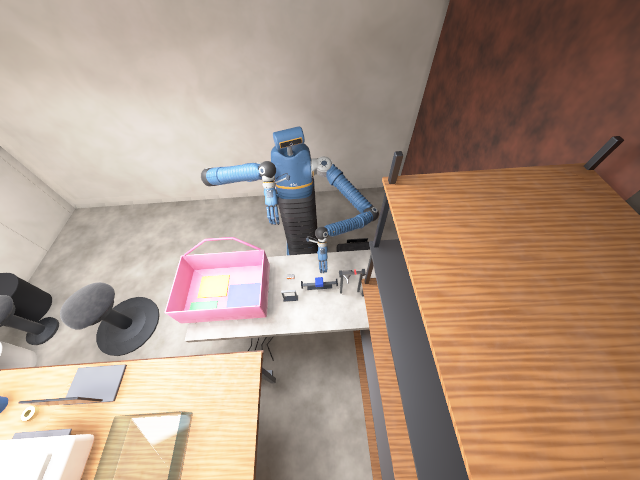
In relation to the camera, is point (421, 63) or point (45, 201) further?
point (45, 201)

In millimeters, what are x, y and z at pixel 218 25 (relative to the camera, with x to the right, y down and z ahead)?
(-829, -1751, 2116)

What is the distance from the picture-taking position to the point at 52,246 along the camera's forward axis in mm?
3309

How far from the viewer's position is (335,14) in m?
2.10

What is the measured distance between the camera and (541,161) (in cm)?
134.6

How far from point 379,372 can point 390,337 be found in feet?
1.50

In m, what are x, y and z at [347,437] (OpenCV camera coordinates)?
(0.222, 1.591, 2.088)

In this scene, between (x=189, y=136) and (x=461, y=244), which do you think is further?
(x=189, y=136)

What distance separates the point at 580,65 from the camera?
1121mm

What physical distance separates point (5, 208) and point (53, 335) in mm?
1531

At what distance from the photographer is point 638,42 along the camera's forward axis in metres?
0.92

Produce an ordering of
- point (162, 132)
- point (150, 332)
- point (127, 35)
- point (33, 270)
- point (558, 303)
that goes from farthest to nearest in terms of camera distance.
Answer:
point (33, 270), point (162, 132), point (150, 332), point (127, 35), point (558, 303)

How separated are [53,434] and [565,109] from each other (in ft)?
9.93

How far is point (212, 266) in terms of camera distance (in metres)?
2.06

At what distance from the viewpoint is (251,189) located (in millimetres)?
3593

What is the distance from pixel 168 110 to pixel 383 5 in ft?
7.24

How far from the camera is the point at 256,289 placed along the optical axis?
6.424 ft

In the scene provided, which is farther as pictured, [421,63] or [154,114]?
[154,114]

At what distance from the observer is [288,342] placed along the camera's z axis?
2527 millimetres

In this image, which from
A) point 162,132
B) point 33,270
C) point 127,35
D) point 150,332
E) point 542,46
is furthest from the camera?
point 33,270

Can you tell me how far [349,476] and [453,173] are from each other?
2.27 m

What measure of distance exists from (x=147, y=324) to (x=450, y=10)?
3.94 meters

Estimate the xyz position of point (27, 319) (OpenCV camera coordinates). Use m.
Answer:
(-2.994, 0.814, 2.653)
